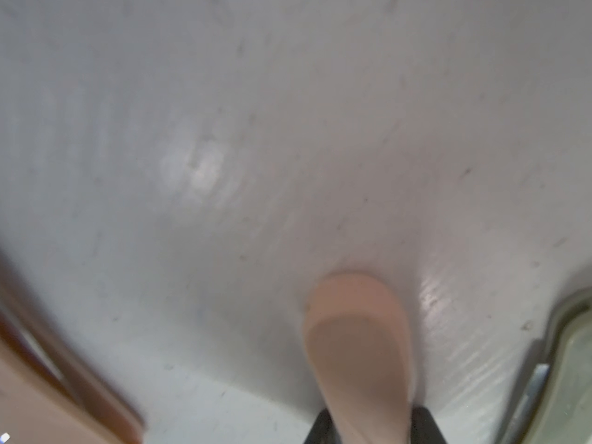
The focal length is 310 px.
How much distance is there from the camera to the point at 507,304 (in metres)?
0.064

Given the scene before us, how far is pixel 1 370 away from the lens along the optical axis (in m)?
0.072

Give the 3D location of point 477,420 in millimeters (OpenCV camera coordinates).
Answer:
(55, 57, 87)

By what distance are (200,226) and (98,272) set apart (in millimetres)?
24

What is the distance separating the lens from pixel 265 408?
3.48 inches

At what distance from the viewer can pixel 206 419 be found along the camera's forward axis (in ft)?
0.303

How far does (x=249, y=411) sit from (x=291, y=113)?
77mm

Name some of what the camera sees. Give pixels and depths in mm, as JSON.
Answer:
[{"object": "grey-olive knife", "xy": [562, 398], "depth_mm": 70}]

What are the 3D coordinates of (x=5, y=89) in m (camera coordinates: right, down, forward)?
(-0.040, -0.017, 0.052)

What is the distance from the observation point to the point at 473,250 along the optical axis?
58 mm

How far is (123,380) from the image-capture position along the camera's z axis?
0.085 m

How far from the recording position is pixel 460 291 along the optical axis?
6.3 cm

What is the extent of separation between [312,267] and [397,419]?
45 mm

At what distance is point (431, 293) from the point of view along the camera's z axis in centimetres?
6.4

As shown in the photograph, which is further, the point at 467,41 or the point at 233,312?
the point at 233,312
